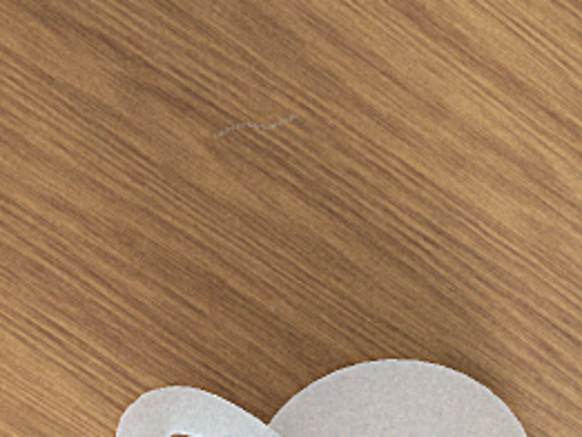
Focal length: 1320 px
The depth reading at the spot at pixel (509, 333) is 308 millimetres.
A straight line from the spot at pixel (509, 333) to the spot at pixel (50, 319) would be 107 millimetres long.
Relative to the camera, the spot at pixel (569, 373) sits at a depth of 310 millimetres.
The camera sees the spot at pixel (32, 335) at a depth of 307 millimetres.
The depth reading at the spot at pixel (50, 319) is 307 millimetres.
